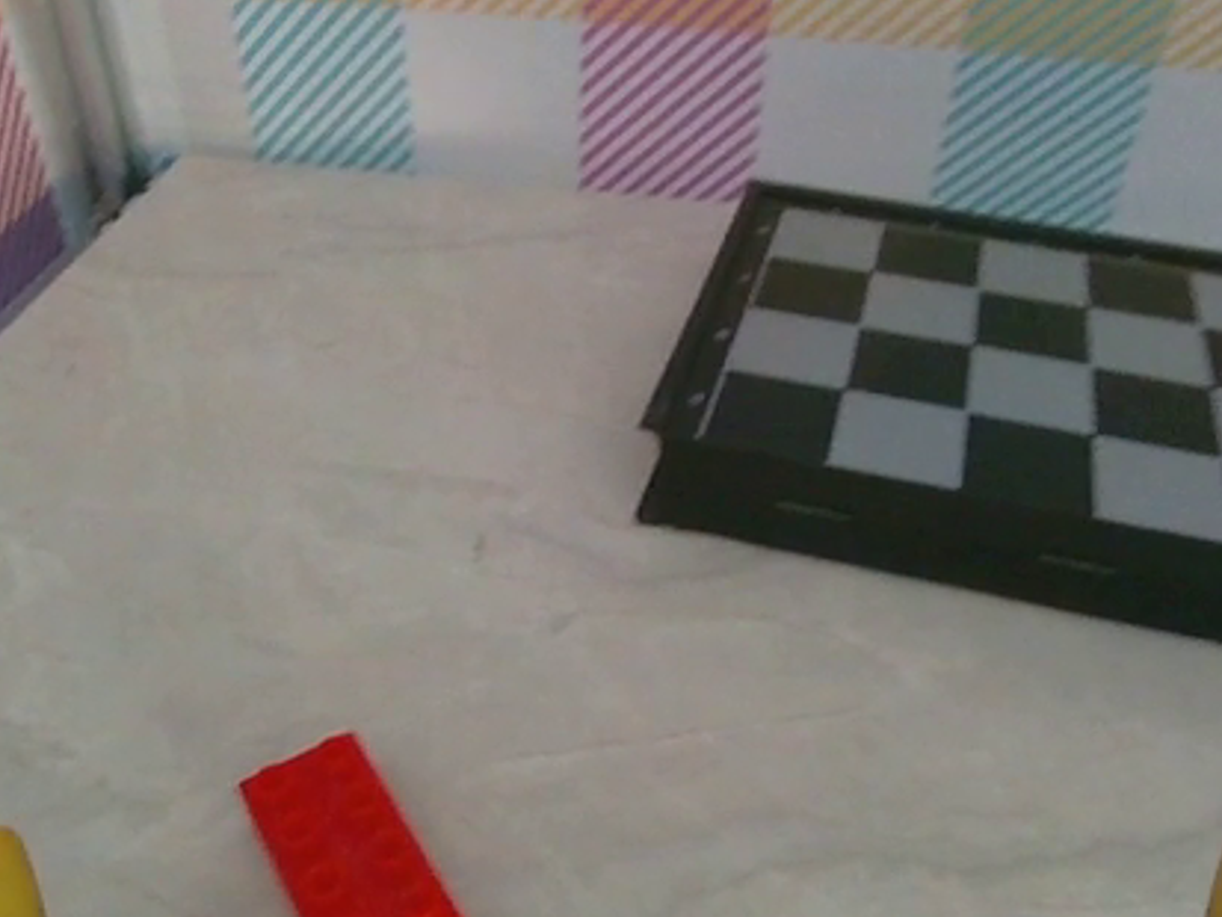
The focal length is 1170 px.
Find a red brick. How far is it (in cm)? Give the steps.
Pixel: (359, 877)
Endpoints: (295, 906), (421, 848)
Apparent size = √((421 − 295)² + (906 − 848)²) = 139 px
True size ≈ 3.1 cm
Distance = focal length × true size ÷ apparent size = 1170 × 3.1 ÷ 139 = 26.1 cm
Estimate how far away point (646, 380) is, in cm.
45.6
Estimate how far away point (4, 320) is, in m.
0.563
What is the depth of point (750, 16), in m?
0.532
